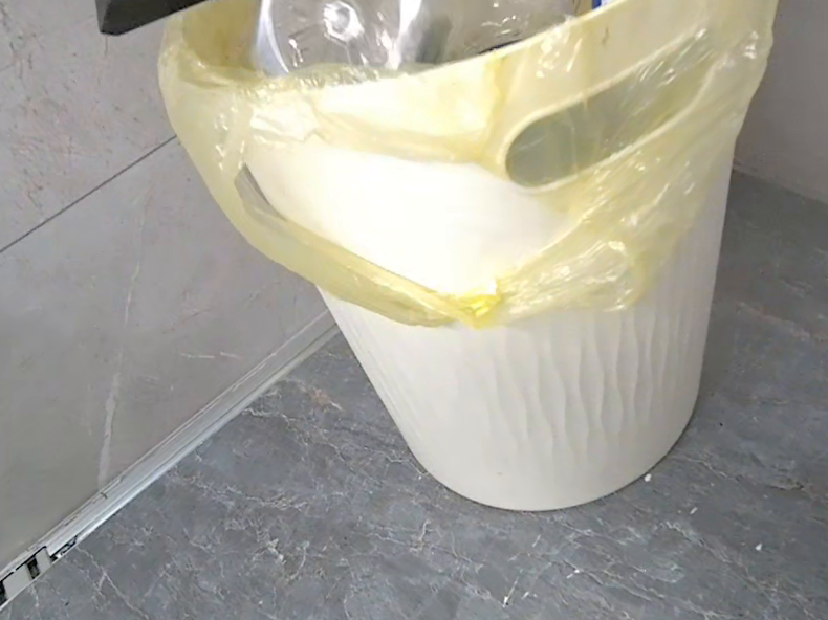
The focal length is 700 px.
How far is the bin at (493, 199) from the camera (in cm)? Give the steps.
Real span: about 23.1 cm
Edges: (162, 51), (730, 169)
Span in the image = sqrt((730 - 162)^2 + (169 - 51)^2) = 580 px
Depth = focal length * real span / span in the image = 700 * 23.1 / 580 = 27.9 cm
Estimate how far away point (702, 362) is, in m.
0.461
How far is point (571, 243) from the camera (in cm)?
27.6
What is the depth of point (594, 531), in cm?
43.6
